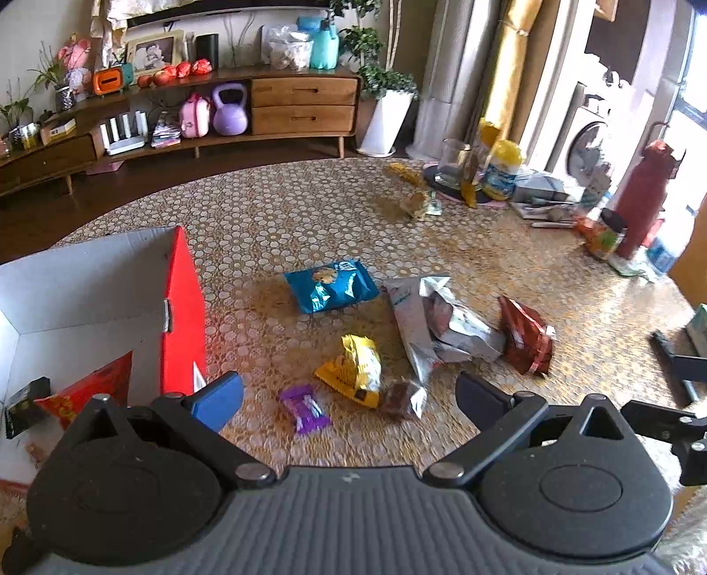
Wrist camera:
Input: From where the camera stands, is point (x=607, y=381) or point (x=471, y=216) closer? Return JSON.
Output: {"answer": "point (x=607, y=381)"}
Input: Point (x=597, y=368) is how far from the camera? Give it in centimetres. Return JSON.
Output: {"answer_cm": 32.5}
Input: For this image, determine the depth of point (x=183, y=375). Give it in centimetres. Return JSON.
Output: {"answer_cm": 19.6}
Input: What distance separates point (x=112, y=240) from the camera? Give it in centimetres. Return JSON.
Output: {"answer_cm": 23.5}
Input: What's the straight distance from point (x=139, y=146) over to point (x=597, y=368)? Give it in centimetres. Return JSON.
Output: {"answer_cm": 189.2}
